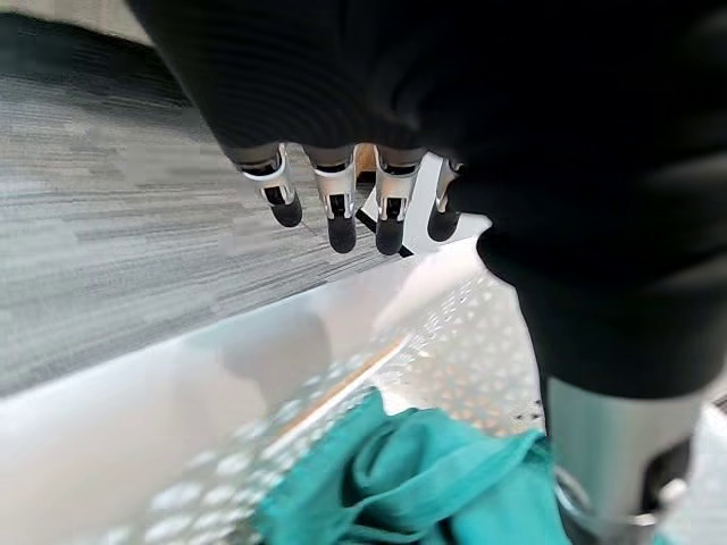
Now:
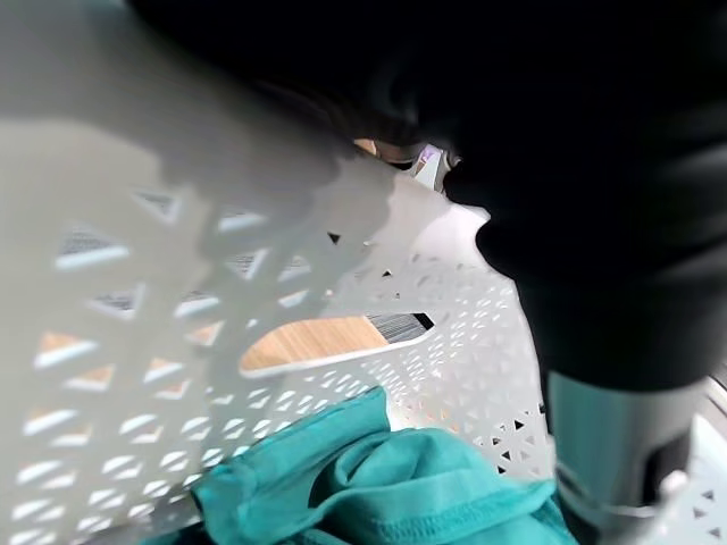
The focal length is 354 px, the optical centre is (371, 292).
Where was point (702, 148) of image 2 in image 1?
on the gripper
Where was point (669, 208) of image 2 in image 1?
on the gripper
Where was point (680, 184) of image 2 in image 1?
on the gripper
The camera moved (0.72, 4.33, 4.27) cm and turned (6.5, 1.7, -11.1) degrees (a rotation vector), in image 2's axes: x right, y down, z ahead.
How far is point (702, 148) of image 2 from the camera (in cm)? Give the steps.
Match in image 1: it moves with the camera, so can't triangulate
Estimated depth ≈ 4.4 cm
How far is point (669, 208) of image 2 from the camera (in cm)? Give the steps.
Match in image 1: it moves with the camera, so can't triangulate
Estimated depth ≈ 4.8 cm
